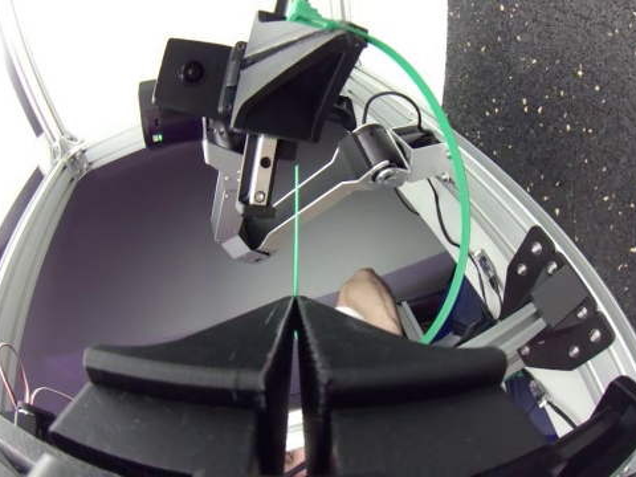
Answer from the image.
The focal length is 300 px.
**Question:** Which is farther away in this picture, pixel (x=276, y=325) or pixel (x=280, y=76)?
**Answer:** Pixel (x=280, y=76)

**Question:** What's the depth to pixel (x=425, y=366)? Measure in centimetres. Roughly is fine.
**Answer:** 4 centimeters

**Question:** Depth check: which is nearer the camera, pixel (x=489, y=292) or pixel (x=539, y=353)?
**Answer:** Pixel (x=539, y=353)

**Question:** Where along the depth axis is pixel (x=530, y=331), counting from the camera? Measure in centimetres. Roughly is fine.
**Answer:** 22 centimeters

**Question:** How far does pixel (x=65, y=255) lie from the point of view of this shot? Measure in centimetres. Roughly is fine.
**Answer:** 147 centimeters

